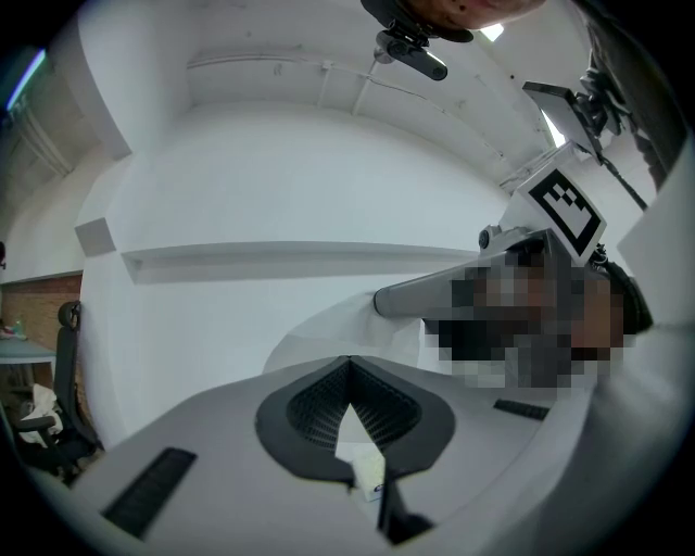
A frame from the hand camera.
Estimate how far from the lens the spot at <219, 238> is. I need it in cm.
It's 70.3 cm away.

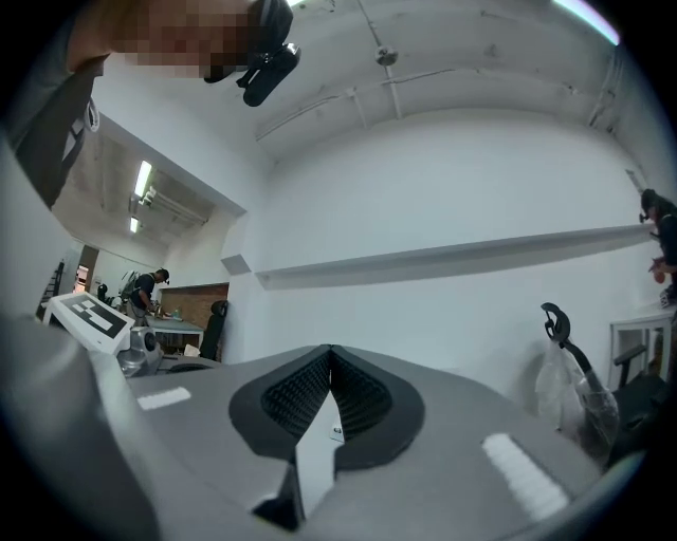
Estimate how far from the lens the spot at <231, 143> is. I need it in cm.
It's 136.9 cm away.

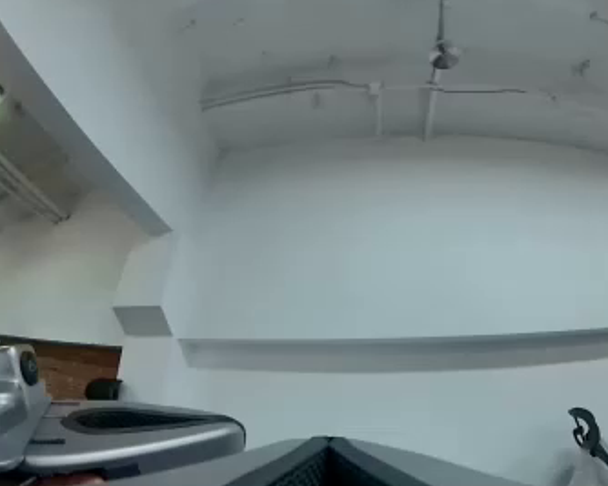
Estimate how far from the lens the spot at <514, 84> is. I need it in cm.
It's 169.1 cm away.

